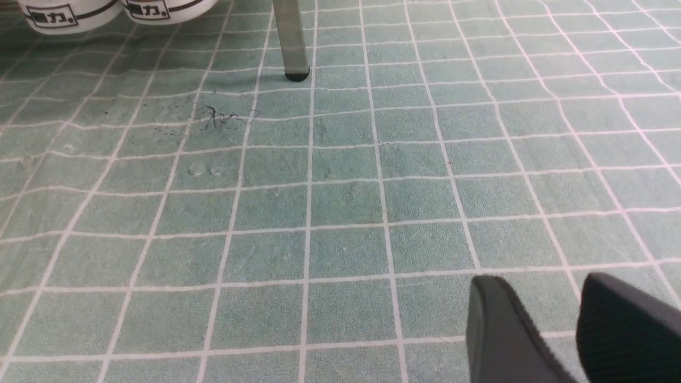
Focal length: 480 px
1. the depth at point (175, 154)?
35.0 cm
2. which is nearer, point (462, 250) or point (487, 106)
Point (462, 250)
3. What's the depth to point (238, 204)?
31.2 cm
